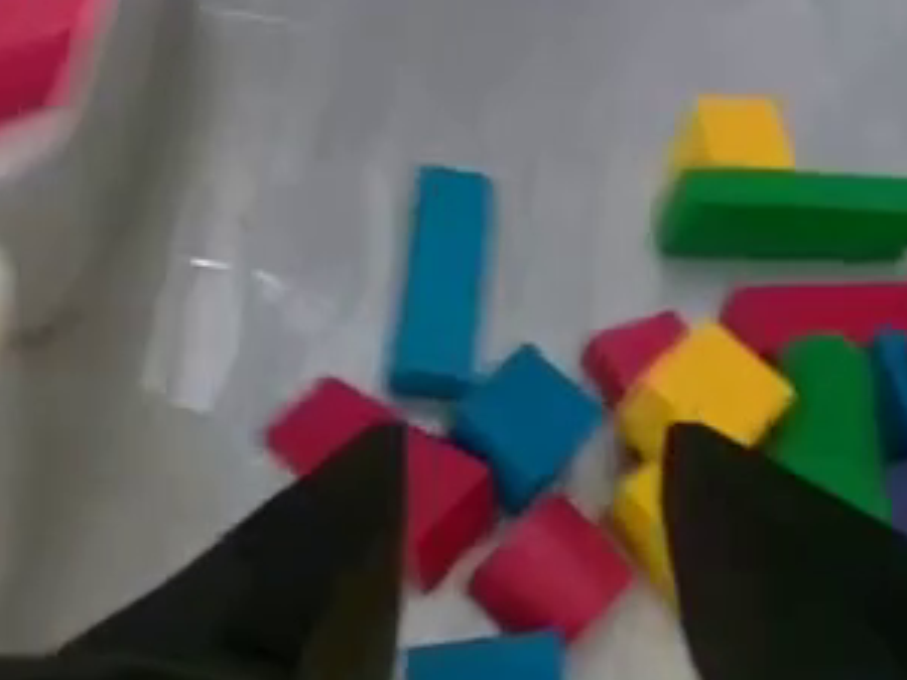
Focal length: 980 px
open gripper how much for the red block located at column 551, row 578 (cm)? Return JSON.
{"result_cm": 3.6}
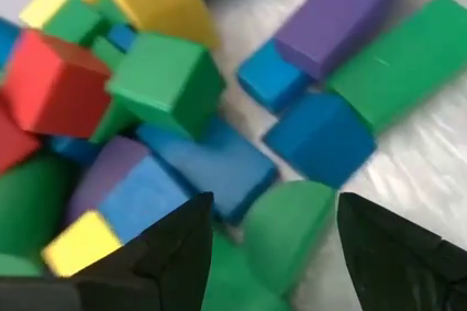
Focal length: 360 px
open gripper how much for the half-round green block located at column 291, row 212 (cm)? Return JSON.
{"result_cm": 2.5}
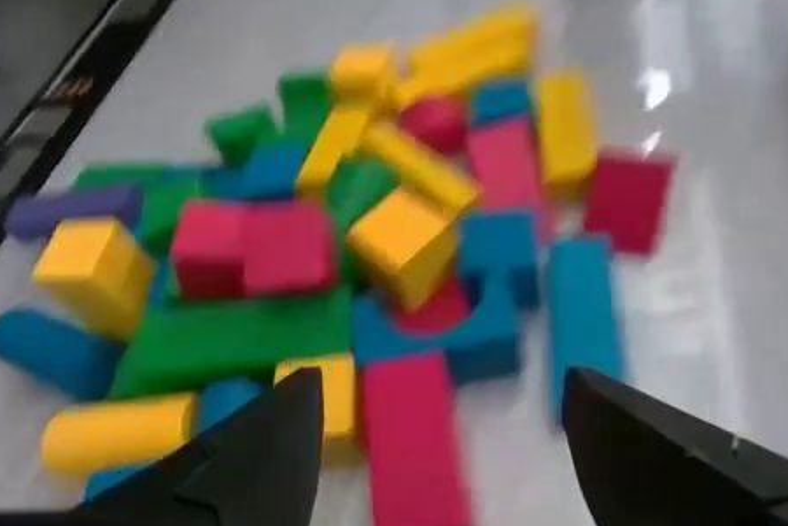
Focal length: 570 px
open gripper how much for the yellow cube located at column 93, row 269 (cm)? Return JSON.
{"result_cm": 4.6}
